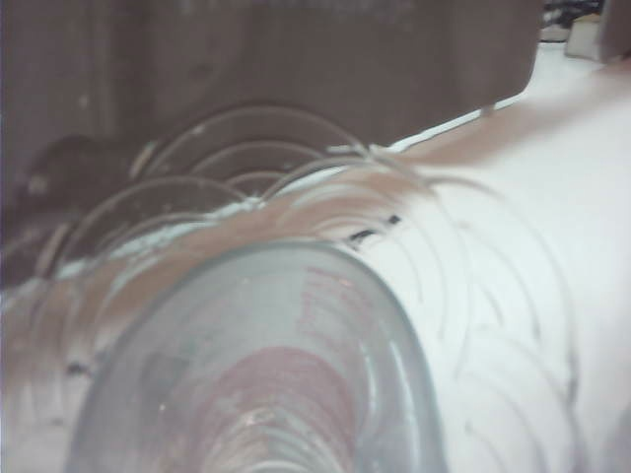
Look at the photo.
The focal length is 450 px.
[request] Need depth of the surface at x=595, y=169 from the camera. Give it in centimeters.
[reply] 58 centimeters
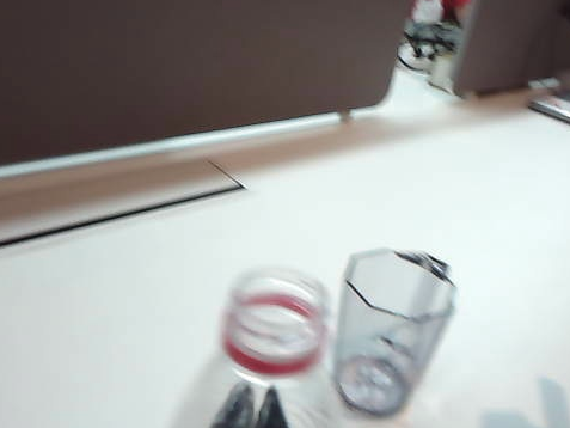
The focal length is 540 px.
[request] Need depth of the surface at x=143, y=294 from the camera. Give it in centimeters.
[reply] 50 centimeters
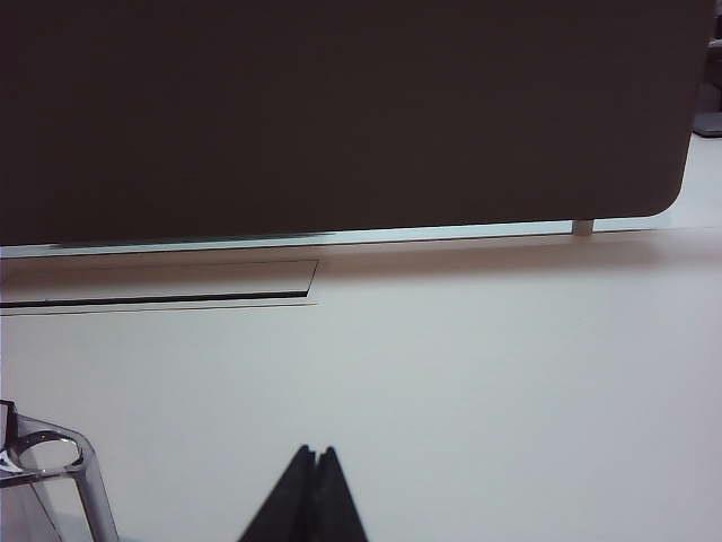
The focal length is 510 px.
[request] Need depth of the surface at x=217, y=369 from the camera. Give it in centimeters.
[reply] 42 centimeters
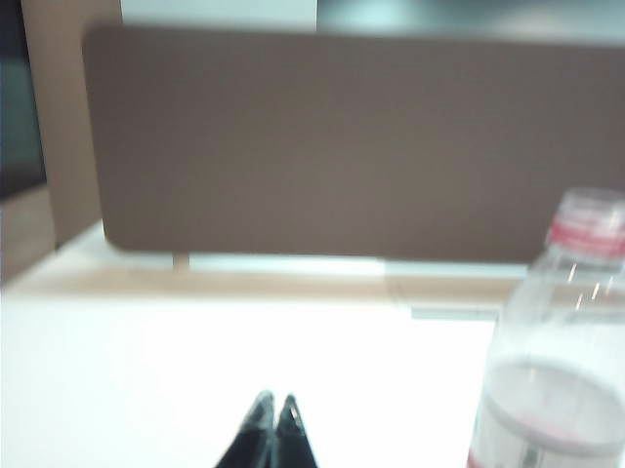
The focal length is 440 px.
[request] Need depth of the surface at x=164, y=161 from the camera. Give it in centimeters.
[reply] 62 centimeters
